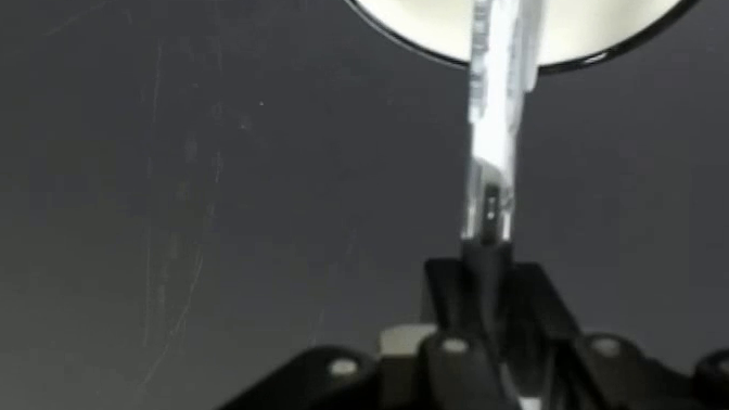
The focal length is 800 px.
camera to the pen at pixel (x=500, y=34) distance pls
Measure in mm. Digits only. 147
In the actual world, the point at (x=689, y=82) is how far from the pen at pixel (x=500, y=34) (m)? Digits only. 0.179
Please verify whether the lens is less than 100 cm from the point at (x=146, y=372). Yes.
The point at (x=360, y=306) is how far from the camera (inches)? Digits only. 17.8
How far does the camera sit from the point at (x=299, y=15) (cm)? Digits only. 31.3
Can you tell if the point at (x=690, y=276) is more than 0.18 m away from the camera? Yes.
